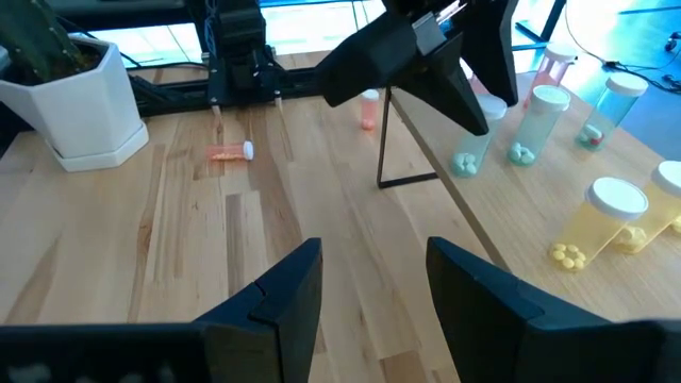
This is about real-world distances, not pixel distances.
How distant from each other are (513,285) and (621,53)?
11.858 ft

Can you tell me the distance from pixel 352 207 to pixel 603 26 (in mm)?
3897

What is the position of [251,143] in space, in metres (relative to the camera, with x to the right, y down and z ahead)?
(-0.150, -0.076, 0.541)

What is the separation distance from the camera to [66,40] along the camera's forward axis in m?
0.411

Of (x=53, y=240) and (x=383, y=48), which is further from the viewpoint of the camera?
(x=53, y=240)

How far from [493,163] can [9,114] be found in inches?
27.12

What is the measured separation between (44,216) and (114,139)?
0.127 metres

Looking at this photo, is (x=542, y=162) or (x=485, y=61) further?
(x=542, y=162)

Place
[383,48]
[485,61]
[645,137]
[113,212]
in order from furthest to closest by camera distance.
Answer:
[645,137], [113,212], [485,61], [383,48]

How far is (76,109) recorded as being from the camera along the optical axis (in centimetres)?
42.0

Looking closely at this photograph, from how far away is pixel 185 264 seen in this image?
1.266ft

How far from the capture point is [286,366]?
2.54 inches

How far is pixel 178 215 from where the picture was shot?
1.427 ft

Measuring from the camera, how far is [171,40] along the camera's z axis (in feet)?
2.614

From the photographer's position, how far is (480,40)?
0.240 m

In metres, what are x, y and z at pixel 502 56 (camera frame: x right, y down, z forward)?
(0.109, -0.094, 0.240)

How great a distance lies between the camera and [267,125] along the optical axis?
577 mm

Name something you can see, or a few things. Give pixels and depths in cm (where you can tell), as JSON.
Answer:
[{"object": "white pot", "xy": [80, 102], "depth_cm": 41.8}, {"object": "shelf", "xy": [596, 170]}]
